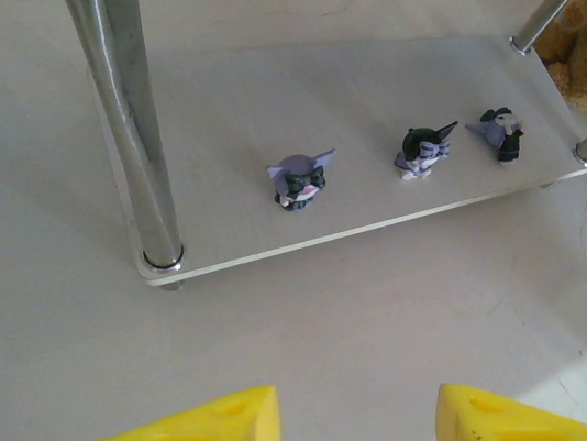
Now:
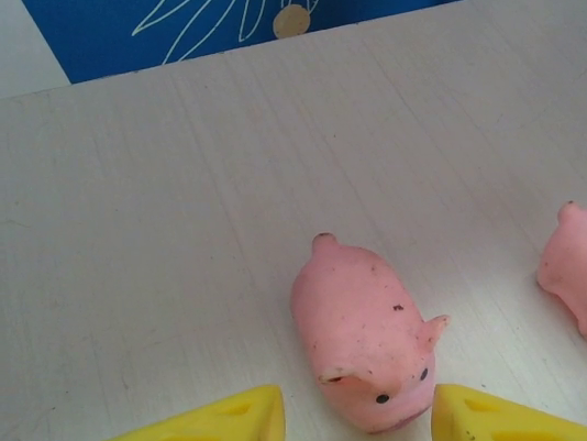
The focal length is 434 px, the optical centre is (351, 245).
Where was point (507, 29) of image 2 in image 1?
out of view
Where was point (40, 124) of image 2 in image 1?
out of view
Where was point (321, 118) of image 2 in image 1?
out of view
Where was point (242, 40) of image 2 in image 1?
out of view
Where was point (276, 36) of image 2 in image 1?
out of view
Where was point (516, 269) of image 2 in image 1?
out of view
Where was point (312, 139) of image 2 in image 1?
out of view
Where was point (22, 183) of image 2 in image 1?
out of view
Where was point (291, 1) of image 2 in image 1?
out of view
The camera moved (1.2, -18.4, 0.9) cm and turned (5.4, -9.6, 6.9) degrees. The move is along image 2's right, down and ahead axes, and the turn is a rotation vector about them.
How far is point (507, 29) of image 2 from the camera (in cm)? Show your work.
Same point in image 1: out of view, so can't triangulate
Estimated depth: about 19.8 cm
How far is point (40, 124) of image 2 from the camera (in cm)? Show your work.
Same point in image 1: out of view, so can't triangulate
Estimated depth: about 14.7 cm
